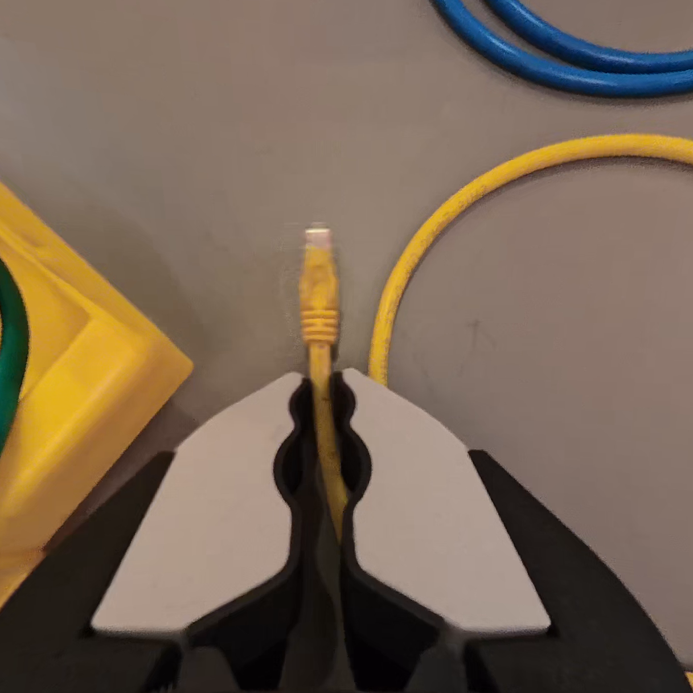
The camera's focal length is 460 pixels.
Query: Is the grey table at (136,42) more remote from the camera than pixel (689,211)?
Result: yep
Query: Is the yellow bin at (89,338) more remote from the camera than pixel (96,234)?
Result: nope
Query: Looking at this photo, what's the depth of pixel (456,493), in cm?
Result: 8.2
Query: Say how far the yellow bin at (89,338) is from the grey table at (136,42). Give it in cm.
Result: 14.4
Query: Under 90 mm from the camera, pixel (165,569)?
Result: yep
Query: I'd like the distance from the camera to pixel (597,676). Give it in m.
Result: 0.053
